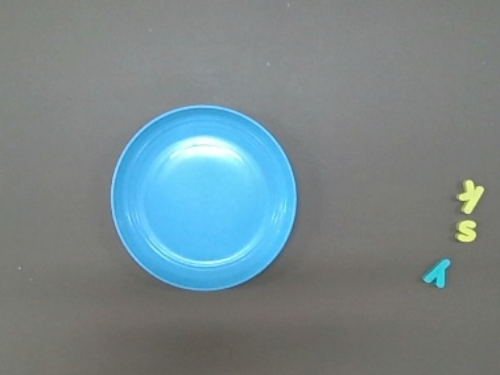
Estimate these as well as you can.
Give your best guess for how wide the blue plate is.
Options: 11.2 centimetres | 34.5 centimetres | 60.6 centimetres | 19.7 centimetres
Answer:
19.7 centimetres
